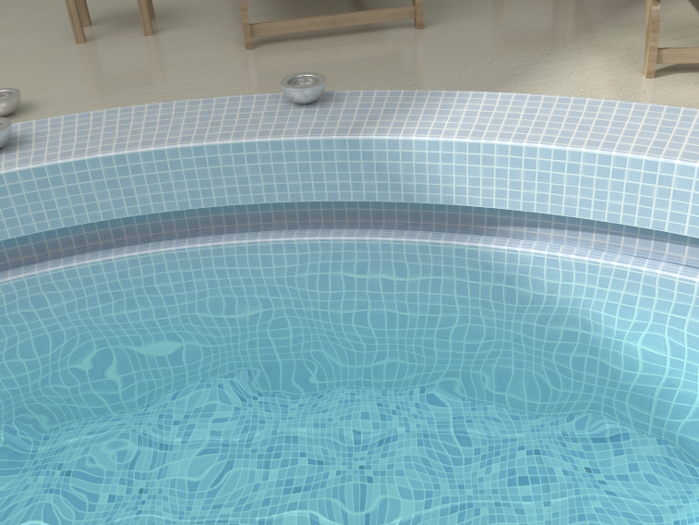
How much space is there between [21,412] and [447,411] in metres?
0.99

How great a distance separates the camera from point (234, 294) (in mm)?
2265

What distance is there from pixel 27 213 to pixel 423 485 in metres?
1.39

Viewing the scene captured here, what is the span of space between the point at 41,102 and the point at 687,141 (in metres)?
2.13

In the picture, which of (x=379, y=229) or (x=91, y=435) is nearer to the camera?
(x=91, y=435)

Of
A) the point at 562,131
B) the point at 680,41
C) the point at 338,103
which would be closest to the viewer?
the point at 562,131

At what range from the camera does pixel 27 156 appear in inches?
91.0

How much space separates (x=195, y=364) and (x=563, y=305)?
37.4 inches

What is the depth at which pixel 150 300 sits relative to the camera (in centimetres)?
227

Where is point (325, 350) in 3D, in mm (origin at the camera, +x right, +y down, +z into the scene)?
(-59, 218, 2028)

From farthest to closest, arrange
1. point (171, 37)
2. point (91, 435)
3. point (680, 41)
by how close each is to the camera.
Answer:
1. point (171, 37)
2. point (680, 41)
3. point (91, 435)

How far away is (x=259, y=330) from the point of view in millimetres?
2117

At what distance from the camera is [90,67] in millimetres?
3183

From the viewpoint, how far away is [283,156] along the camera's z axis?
233cm

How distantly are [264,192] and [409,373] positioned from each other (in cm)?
76

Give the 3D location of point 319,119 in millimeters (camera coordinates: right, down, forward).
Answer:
(-89, -416, 2390)

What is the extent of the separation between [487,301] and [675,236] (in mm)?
564

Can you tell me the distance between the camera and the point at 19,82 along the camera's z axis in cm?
308

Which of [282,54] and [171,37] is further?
[171,37]

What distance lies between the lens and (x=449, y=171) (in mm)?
2272

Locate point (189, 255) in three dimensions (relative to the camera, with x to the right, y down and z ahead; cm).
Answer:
(-48, -2, 245)

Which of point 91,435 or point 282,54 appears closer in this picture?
point 91,435

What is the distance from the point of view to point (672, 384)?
6.02ft
